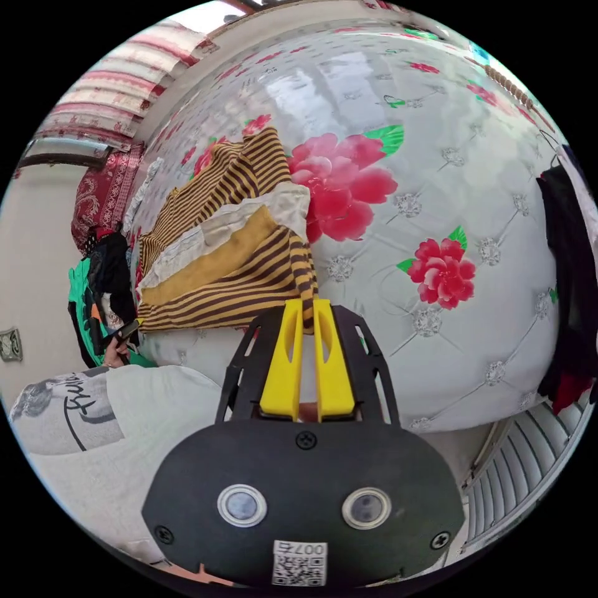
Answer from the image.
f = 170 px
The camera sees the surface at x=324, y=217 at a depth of 0.20 metres.
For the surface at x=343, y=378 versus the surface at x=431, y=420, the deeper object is the surface at x=431, y=420.
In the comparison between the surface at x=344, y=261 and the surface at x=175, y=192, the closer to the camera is the surface at x=344, y=261.
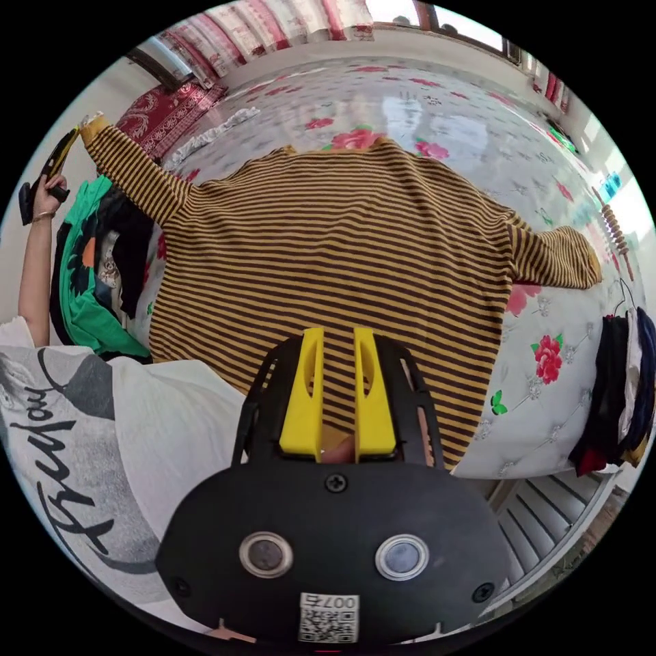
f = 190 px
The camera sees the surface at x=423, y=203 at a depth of 0.24 metres.
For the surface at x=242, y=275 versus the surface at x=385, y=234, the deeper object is the surface at x=242, y=275.
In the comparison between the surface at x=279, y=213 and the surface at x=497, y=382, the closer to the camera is the surface at x=497, y=382.
